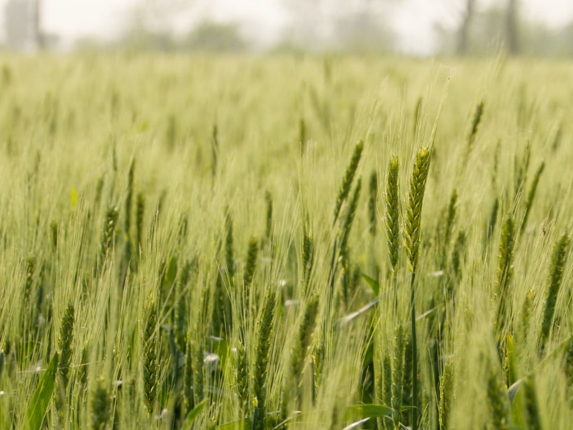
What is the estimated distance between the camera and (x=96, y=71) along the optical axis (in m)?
4.37

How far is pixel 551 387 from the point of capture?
62 cm

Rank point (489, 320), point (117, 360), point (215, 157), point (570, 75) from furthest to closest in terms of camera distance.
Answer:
point (570, 75) → point (215, 157) → point (117, 360) → point (489, 320)

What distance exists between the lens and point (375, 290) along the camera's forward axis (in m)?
1.04

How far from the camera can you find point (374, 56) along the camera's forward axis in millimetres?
6221

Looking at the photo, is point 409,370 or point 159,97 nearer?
point 409,370

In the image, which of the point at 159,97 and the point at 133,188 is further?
the point at 159,97

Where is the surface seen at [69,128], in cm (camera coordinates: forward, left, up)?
(259, 93, 37)

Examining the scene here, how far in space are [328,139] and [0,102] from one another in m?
1.88

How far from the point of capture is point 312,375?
31.7 inches

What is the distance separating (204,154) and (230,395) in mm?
1322

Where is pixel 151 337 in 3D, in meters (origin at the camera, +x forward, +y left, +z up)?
(0.71, 0.16, -0.15)

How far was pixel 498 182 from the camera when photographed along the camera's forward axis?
116 cm

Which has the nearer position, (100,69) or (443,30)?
(100,69)

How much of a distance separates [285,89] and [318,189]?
2.55 m

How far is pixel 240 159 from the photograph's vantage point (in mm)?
1689

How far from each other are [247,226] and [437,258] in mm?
356

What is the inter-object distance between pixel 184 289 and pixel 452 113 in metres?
1.84

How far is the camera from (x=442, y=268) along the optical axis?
102 centimetres

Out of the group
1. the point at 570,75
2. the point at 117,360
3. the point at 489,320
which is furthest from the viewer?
the point at 570,75

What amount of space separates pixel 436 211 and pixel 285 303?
1.08 feet

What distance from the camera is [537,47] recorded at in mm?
9432

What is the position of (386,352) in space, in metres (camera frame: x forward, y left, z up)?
(0.79, -0.14, -0.19)
